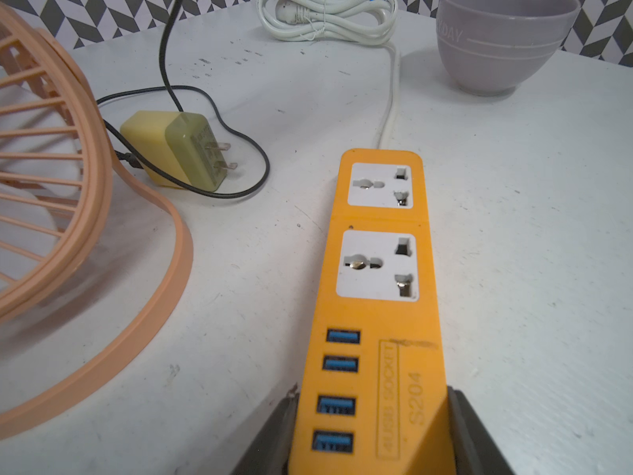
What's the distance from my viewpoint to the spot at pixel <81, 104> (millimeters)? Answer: around 122 mm
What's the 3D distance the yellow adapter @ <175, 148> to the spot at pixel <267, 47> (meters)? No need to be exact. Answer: around 0.27 m
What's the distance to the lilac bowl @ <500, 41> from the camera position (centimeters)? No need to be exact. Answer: around 21 cm
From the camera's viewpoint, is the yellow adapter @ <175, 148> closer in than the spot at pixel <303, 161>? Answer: yes
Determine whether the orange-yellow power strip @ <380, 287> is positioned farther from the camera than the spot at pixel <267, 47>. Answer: no
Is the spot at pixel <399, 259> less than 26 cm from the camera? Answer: yes
